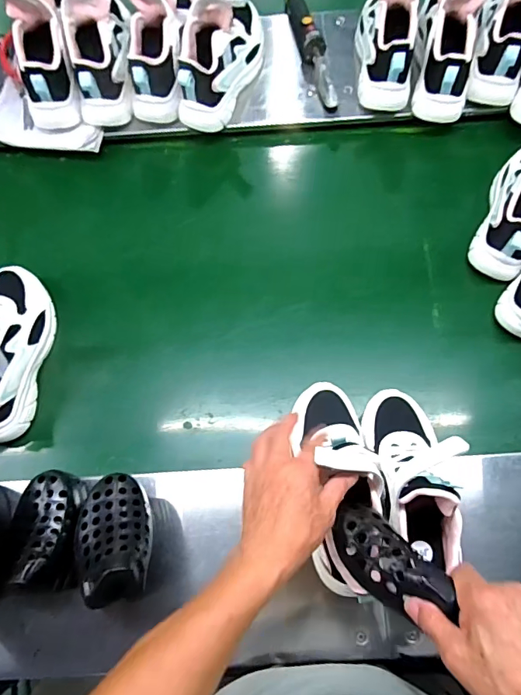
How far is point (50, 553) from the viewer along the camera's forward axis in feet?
1.607

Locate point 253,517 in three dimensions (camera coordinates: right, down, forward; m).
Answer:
(-0.006, 0.155, 0.391)

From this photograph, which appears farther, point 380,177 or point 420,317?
point 380,177

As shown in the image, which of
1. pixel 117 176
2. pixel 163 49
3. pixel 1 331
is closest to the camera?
pixel 1 331

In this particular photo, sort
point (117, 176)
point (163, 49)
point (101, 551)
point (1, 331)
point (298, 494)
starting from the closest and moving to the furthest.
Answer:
point (298, 494) < point (101, 551) < point (1, 331) < point (163, 49) < point (117, 176)

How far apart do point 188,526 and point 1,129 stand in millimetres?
713

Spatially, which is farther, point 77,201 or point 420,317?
point 77,201

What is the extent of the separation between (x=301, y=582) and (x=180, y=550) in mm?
225

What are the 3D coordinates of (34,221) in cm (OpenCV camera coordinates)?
(-37.0, -20.1, 77.9)

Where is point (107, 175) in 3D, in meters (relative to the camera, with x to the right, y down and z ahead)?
(-0.260, -0.288, 0.817)

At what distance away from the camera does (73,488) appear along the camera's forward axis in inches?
21.50

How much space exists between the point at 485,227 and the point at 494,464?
35.9cm

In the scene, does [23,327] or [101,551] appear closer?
[101,551]

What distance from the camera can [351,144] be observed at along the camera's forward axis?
2.561ft

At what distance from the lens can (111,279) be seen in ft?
2.419

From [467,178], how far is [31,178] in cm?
73.5

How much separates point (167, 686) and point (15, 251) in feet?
2.251

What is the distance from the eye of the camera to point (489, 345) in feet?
2.192

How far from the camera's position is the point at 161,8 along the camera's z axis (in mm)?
744

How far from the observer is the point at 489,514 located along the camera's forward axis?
1.865ft

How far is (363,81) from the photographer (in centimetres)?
77.2

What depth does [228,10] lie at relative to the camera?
2.346 ft

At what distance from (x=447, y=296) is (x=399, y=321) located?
0.088m
